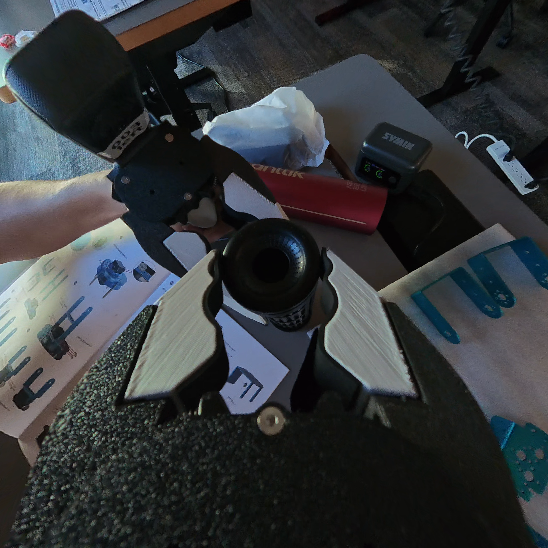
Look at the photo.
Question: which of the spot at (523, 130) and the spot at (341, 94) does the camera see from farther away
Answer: The spot at (523, 130), I'd say.

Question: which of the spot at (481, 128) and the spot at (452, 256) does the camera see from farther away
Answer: The spot at (481, 128), I'd say.

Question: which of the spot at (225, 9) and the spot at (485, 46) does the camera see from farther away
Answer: The spot at (485, 46), I'd say.

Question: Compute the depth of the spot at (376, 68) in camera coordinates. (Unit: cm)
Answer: It's 40.5 cm away.

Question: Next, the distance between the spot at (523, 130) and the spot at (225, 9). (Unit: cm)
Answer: approx 150.3 cm

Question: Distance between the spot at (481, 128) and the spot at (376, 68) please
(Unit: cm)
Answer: It comes to 126.9 cm.

